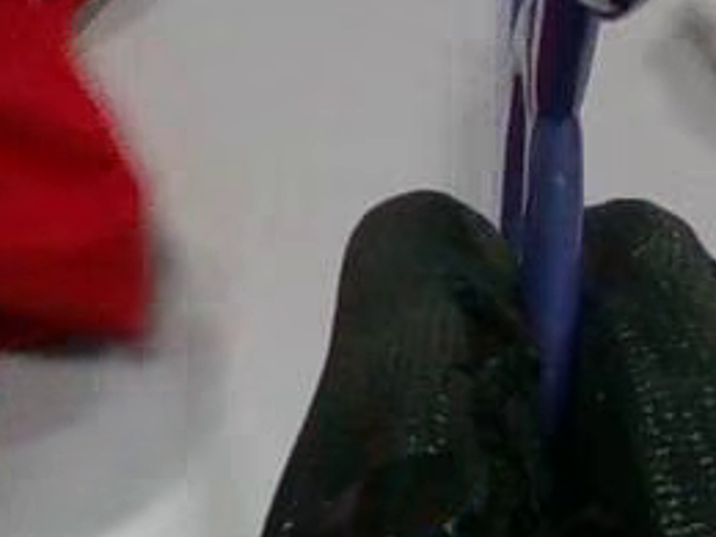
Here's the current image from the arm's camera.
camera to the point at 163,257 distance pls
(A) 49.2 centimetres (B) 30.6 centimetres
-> B
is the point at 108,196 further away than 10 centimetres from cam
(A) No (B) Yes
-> B
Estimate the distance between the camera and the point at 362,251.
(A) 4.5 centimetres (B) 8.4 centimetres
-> B
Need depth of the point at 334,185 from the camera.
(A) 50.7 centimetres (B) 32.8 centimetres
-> B
